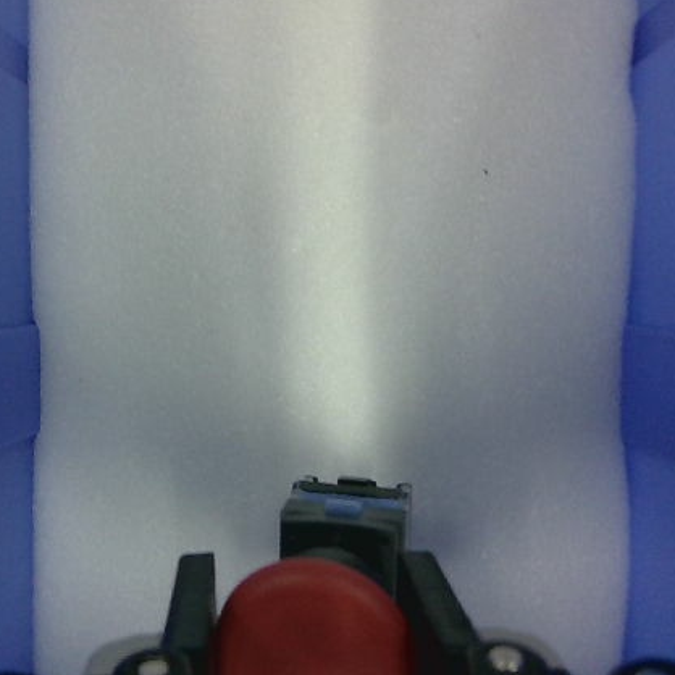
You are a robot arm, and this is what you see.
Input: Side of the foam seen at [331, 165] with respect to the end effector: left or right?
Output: Right
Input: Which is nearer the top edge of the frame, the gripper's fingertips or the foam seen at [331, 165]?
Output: The foam seen at [331, 165]
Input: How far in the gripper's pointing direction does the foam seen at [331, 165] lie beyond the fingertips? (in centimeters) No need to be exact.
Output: 7cm
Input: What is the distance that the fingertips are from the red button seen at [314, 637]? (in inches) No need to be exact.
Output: 1in
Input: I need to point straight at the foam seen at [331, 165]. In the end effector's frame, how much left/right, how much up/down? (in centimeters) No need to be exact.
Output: Right 1cm / up 10cm
